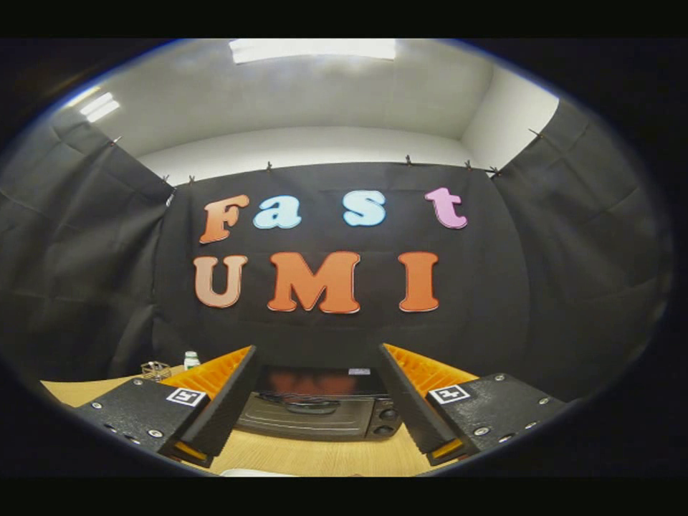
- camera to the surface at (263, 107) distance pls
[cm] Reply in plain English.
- From the viewpoint of this photo, the surface at (263, 107) is 171.1 centimeters away.
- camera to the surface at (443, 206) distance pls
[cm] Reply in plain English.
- From the viewpoint of this photo, the surface at (443, 206) is 97.7 centimeters away.
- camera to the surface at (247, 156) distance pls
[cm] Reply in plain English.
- From the viewpoint of this photo, the surface at (247, 156) is 187.6 centimeters away.
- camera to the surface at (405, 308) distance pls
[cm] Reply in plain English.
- From the viewpoint of this photo, the surface at (405, 308) is 85.1 centimeters away.
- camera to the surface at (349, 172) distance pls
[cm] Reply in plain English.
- From the viewpoint of this photo, the surface at (349, 172) is 103.2 centimeters away.
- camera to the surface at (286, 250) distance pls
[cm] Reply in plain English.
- From the viewpoint of this photo, the surface at (286, 250) is 92.9 centimeters away.
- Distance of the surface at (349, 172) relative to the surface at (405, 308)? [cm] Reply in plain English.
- The surface at (405, 308) and the surface at (349, 172) sit about 72.8 centimeters from each other.
